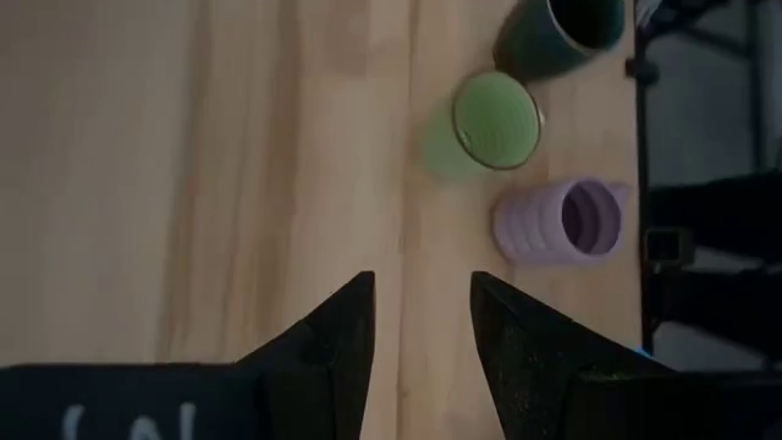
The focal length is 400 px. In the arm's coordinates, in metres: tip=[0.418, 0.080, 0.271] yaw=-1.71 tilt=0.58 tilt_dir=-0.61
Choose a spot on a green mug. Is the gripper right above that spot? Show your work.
Green mug: pixel (557, 32)
Where the gripper would land: (320, 290)
Offset right in the picture ~ 0.193 m
Offset up in the picture ~ 0.230 m
Picture right, in the arm's axes = (cos(yaw), sin(yaw)) = (cos(-1.71), sin(-1.71)) = (-0.139, -0.990)
Picture up, in the arm's axes = (-sin(yaw), cos(yaw)) = (0.990, -0.139)
Move = offset right * picture right + offset up * picture up = 0.193 * (-0.139, -0.990) + 0.230 * (0.990, -0.139) = (0.201, -0.223) m
Target = tip + move = (0.418, 0.080) + (0.201, -0.223) = (0.619, -0.143) m
Length of the move = sqrt(0.201**2 + (-0.223)**2) = 0.300 m
Lined up (within 0.02 m)? 0.300 >= 0.02, so no
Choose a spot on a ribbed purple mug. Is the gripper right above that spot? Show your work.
Ribbed purple mug: pixel (557, 220)
Where the gripper would land: (320, 290)
Offset right in the picture ~ 0.194 m
Offset up in the picture ~ 0.061 m
Picture right, in the arm's axes = (cos(yaw), sin(yaw)) = (cos(-1.71), sin(-1.71)) = (-0.139, -0.990)
Picture up, in the arm's axes = (-sin(yaw), cos(yaw)) = (0.990, -0.139)
Move = offset right * picture right + offset up * picture up = 0.194 * (-0.139, -0.990) + 0.061 * (0.990, -0.139) = (0.033, -0.201) m
Target = tip + move = (0.418, 0.080) + (0.033, -0.201) = (0.451, -0.121) m
Length of the move = sqrt(0.033**2 + (-0.201)**2) = 0.204 m
Lined up (within 0.02 m)? 0.204 >= 0.02, so no
